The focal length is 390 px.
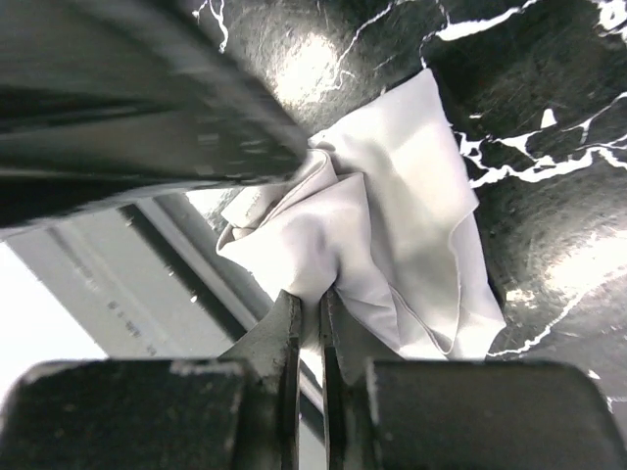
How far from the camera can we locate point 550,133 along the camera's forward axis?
4.06 inches

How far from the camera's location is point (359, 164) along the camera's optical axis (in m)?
0.121

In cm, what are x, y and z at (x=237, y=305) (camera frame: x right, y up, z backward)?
(-4.2, -3.5, -20.3)

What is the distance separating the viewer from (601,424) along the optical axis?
32 mm

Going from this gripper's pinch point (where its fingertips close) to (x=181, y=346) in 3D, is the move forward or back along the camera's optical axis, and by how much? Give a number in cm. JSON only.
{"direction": "forward", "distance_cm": 7.1}

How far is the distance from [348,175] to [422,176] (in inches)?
0.93

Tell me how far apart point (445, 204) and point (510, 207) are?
2.1 centimetres

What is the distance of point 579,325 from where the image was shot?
4.82 inches

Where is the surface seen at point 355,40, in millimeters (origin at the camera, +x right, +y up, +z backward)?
(11, 59, -114)

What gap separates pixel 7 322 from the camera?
318 millimetres

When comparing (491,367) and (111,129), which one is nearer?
(491,367)

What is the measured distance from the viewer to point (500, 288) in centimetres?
12.8

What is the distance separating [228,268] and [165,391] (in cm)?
16.2

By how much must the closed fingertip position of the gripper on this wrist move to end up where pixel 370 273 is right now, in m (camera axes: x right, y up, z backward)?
(0.020, 0.008, 0.019)

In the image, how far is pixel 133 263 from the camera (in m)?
0.208

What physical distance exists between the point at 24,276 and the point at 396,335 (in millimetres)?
267

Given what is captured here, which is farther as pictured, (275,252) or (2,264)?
(2,264)

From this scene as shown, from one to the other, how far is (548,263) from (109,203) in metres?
0.120

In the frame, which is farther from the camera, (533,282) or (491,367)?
(533,282)

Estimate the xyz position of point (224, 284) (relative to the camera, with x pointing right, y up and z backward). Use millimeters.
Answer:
(-48, -24, -199)

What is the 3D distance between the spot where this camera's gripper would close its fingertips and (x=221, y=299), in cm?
7.4

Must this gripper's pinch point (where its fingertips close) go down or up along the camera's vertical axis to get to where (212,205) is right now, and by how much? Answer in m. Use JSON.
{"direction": "up", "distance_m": 0.034}

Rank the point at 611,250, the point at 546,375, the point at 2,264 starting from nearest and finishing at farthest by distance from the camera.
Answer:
the point at 546,375
the point at 611,250
the point at 2,264

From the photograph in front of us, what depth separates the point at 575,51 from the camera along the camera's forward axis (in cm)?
9.4

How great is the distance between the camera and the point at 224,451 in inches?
1.17

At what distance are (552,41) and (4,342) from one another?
1.458 ft

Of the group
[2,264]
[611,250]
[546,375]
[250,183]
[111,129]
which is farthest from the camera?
[2,264]
